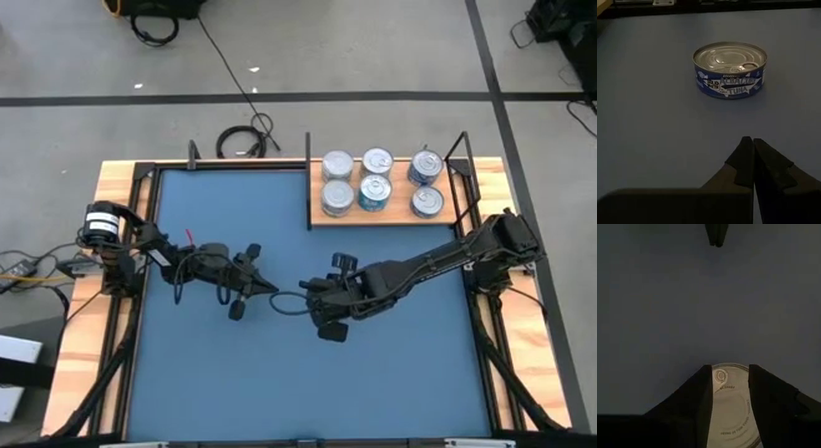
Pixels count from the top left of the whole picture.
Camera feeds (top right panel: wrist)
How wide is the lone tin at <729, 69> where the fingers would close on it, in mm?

About 74mm.

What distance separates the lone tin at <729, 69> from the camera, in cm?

About 21.9cm.

